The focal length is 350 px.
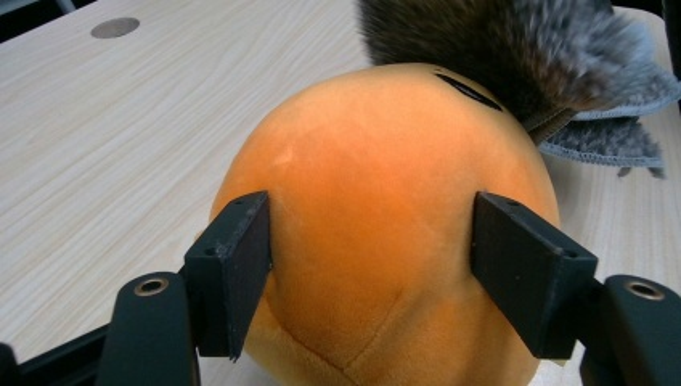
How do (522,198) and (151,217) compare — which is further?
(151,217)

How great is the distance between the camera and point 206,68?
1.028 feet

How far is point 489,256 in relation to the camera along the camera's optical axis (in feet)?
0.27

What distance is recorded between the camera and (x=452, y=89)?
3.74 inches

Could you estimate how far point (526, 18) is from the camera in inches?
4.28

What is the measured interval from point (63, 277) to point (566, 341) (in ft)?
0.74

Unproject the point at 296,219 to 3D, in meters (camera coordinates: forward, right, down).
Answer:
(0.088, -0.011, 0.007)

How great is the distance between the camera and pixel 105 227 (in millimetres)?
205

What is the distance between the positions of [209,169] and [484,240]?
0.19 m

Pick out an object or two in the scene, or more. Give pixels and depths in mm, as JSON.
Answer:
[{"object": "orange plush ball", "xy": [378, 234], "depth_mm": 84}]

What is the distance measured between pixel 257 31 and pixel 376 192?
33.0cm

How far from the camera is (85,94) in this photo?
0.29 meters

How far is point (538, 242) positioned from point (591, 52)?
0.07 meters

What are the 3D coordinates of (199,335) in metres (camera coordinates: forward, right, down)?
(0.068, -0.027, 0.028)

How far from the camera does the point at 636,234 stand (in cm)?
18.9

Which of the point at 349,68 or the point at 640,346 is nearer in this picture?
the point at 640,346

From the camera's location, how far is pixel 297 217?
0.287ft

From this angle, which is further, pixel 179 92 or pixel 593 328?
pixel 179 92
